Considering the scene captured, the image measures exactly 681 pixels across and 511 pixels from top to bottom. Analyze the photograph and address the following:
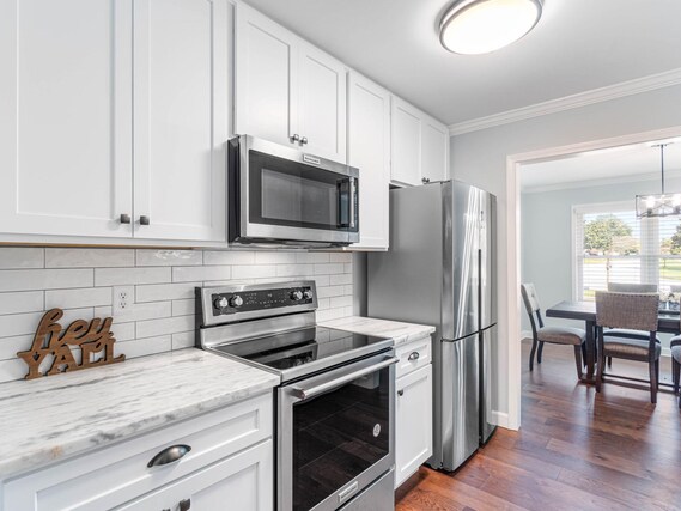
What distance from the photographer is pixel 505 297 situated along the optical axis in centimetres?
280

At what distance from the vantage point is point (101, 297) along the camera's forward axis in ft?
4.62

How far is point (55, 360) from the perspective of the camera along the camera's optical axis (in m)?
1.27

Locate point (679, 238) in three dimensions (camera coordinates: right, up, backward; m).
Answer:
(4.34, 0.22, -4.80)

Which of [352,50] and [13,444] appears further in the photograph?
[352,50]

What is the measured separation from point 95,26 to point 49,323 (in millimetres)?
984

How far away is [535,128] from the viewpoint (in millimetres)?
2719

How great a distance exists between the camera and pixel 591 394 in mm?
3558

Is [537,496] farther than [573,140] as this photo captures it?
No

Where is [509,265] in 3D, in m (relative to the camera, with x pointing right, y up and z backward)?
(1.27, -0.07, -2.79)

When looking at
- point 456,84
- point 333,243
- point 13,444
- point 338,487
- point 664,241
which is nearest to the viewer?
point 13,444

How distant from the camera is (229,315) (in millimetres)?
1747

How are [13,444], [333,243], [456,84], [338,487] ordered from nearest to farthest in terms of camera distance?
[13,444]
[338,487]
[333,243]
[456,84]

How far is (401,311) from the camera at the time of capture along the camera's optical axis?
239cm

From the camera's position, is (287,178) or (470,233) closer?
(287,178)

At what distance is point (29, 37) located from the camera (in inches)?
39.6

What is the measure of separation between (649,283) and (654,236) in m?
0.63

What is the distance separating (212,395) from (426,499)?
1541 mm

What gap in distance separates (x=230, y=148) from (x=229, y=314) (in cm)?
76

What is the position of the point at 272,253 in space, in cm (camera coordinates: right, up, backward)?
(-38, 1, -204)

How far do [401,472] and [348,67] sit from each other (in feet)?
7.24

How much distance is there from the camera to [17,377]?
1.21m

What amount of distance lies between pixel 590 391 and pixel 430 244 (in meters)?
2.71
